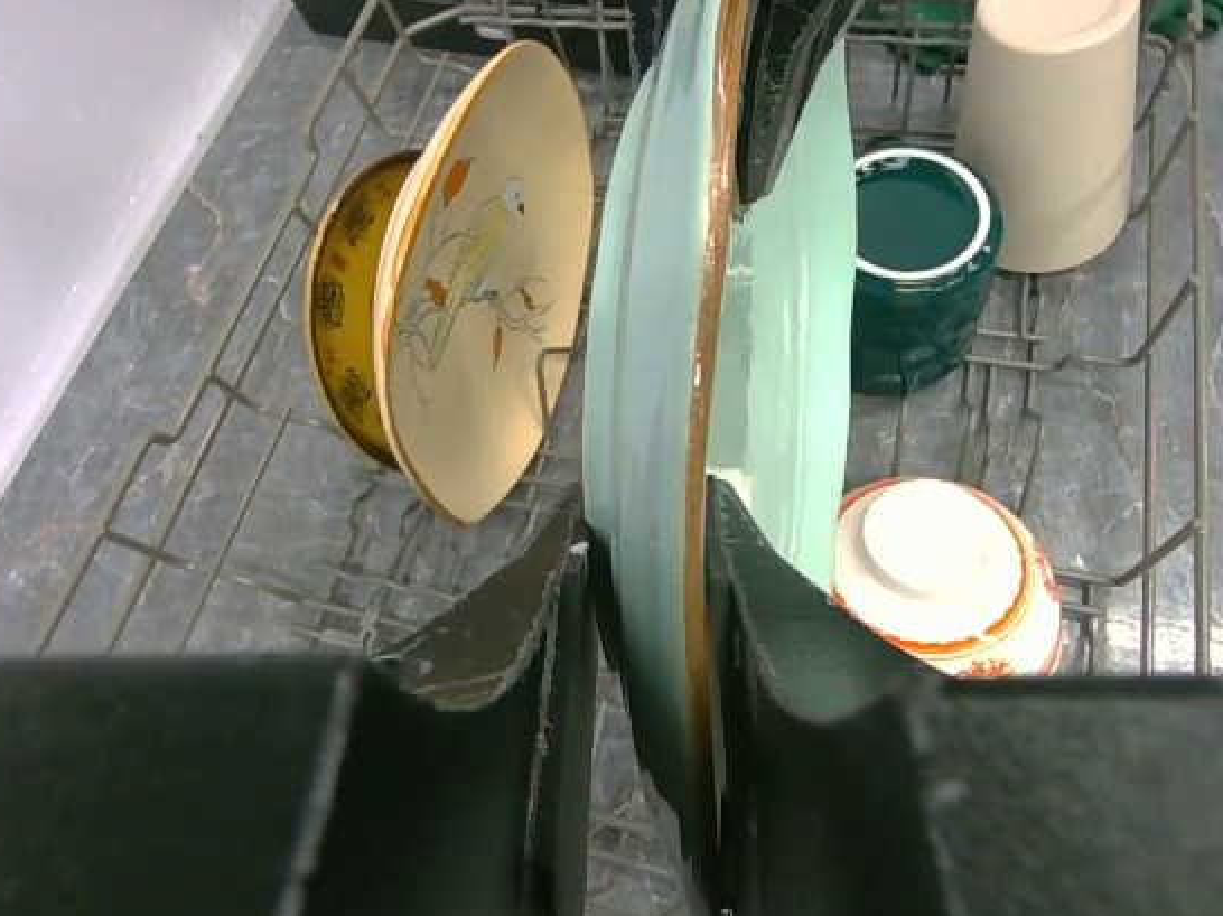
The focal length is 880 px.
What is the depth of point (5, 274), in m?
0.52
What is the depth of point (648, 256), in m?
0.11
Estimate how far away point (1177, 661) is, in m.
0.36
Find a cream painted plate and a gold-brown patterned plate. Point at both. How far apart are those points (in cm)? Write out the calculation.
Cream painted plate: pixel (482, 281), depth: about 38.4 cm
Gold-brown patterned plate: pixel (348, 312), depth: about 38.5 cm
Offset in the image plane: about 6.1 cm
Depth offset = 38.5 - 38.4 = 0.1 cm
Total distance = sqrt(offset in the image plane^2 + depth offset^2) = sqrt(6.1^2 + 0.1^2) = 6.1 cm
